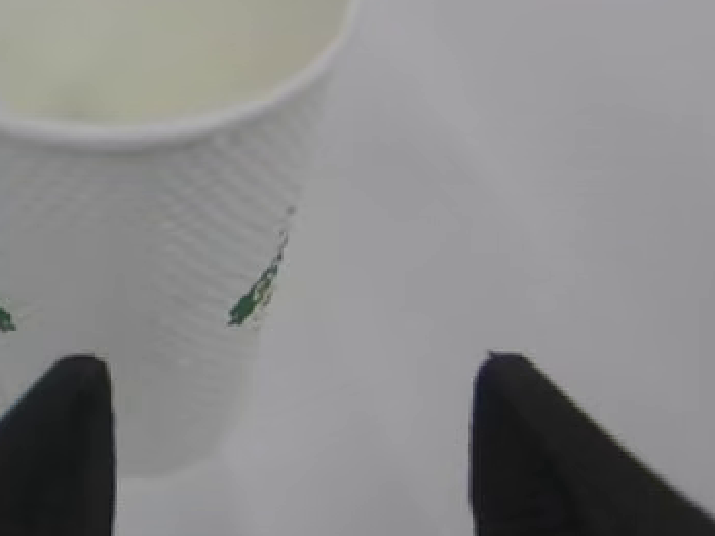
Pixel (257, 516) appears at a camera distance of 23 centimetres.
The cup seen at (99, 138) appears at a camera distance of 13 centimetres.
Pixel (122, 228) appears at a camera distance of 15 centimetres.
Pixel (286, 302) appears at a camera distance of 27 centimetres.
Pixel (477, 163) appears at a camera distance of 31 centimetres.
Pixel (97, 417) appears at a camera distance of 11 centimetres.
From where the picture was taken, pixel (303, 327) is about 26 centimetres away.
